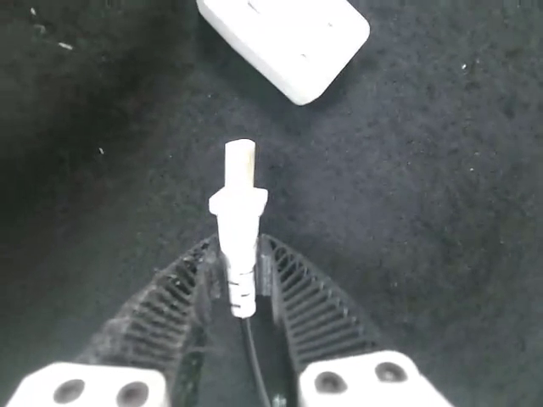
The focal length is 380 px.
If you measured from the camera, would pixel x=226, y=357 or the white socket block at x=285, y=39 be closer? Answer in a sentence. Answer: The white socket block at x=285, y=39 is closer.
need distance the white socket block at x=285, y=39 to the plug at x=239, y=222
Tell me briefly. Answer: Just about 5.5 centimetres.
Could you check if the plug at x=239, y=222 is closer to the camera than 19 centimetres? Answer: Yes.
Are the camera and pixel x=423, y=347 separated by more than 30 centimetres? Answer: No.
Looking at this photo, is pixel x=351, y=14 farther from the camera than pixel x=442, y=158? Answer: No.
